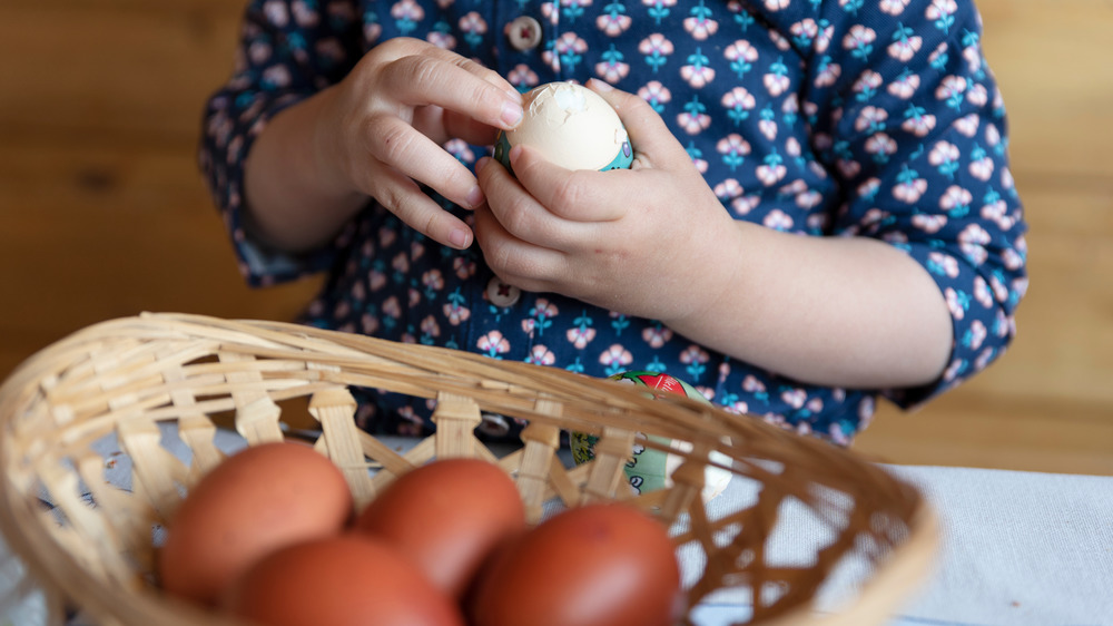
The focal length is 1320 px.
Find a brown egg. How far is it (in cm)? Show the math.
Position in the image: (249, 516)
Opposite edges: (160, 571), (334, 465)
Span in the image = √((334 - 160)² + (571 - 465)²) = 204 px
Actual span ≈ 5.2 cm
Depth = focal length × actual span / span in the image = 1320 × 5.2 / 204 = 33.6 cm
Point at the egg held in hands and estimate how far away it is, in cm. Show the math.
Position in the image: (569, 129)
Opposite edges: (500, 131), (629, 139)
Span in the image = √((629 - 500)² + (139 - 131)²) = 129 px
Actual span ≈ 4.2 cm
Depth = focal length × actual span / span in the image = 1320 × 4.2 / 129 = 43.0 cm
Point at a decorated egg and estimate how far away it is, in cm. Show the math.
Position in the image: (653, 458)
Opposite edges: (610, 379), (725, 488)
Span in the image = √((725 - 610)² + (488 - 379)²) = 158 px
Actual span ≈ 5.1 cm
Depth = focal length × actual span / span in the image = 1320 × 5.1 / 158 = 42.6 cm
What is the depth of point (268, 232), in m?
0.606
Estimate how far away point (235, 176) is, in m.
0.591
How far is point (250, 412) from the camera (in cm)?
38.9
